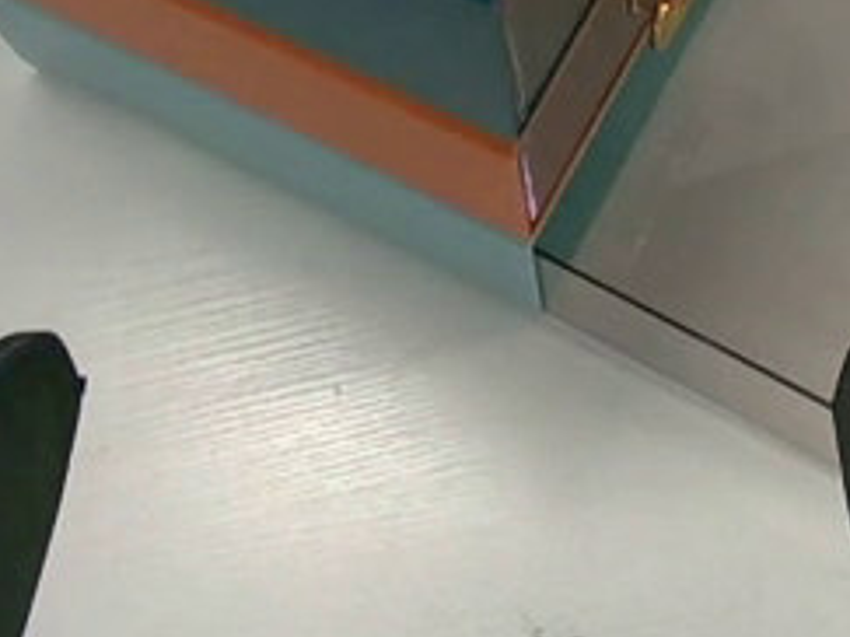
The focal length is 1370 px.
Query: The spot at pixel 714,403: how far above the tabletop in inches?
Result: About 0.0 inches.
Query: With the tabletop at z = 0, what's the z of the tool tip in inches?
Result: About 12.8 inches.
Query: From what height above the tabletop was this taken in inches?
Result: About 18.5 inches.
